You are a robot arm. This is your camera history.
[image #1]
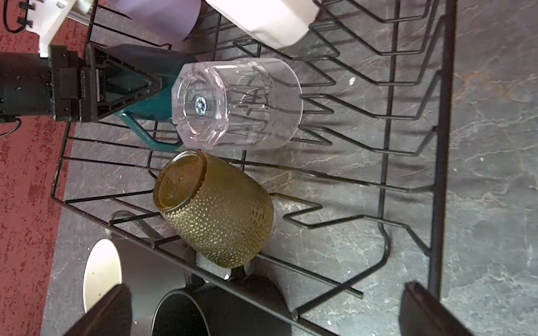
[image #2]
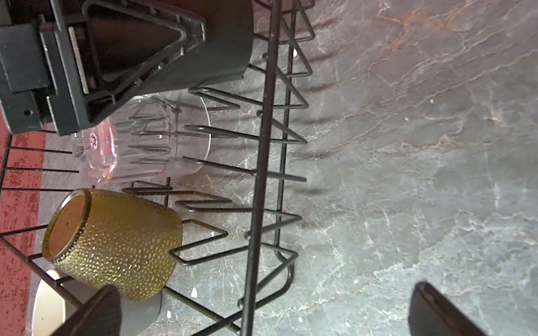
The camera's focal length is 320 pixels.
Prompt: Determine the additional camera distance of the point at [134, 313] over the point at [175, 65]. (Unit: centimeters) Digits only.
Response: 17.0

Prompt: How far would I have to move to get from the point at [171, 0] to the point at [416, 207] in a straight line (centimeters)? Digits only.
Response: 18.6

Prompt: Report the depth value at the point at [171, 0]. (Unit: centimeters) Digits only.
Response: 16.0

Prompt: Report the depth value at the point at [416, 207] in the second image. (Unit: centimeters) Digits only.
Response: 20.8

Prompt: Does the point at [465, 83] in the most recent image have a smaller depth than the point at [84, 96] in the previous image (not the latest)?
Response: Yes.

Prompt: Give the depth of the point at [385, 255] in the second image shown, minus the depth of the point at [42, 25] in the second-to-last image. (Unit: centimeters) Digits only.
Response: -7.3

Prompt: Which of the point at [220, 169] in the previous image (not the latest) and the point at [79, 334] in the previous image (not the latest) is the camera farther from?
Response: point at [220, 169] in the previous image (not the latest)

